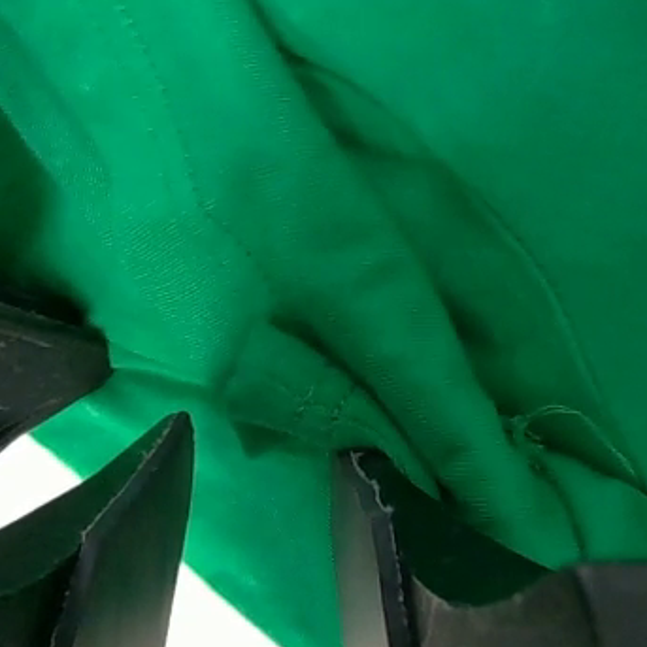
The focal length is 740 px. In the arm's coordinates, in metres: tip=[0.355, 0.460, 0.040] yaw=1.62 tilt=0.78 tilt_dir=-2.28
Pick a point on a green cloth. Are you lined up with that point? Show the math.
Green cloth: pixel (493, 187)
Where the gripper would land if lowered straight down: (259, 432)
Gap right in the picture ≈ 0.042 m
Gap up in the picture ≈ 0.053 m
Picture right, in the arm's axes = (cos(yaw), sin(yaw)) = (cos(1.62), sin(1.62)) = (-0.049, 0.999)
Picture up, in the arm's axes = (-sin(yaw), cos(yaw)) = (-0.999, -0.049)
Move = gap right · picture right + gap up · picture up = 0.042 · (-0.049, 0.999) + 0.053 · (-0.999, -0.049) = (-0.055, 0.039) m
Target = tip + move = (0.355, 0.460) + (-0.055, 0.039) = (0.300, 0.499) m
Distance to move = √((-0.055)² + 0.039²) = 0.067 m
Lined up (within 0.02 m)? 0.067 ≥ 0.02, so no
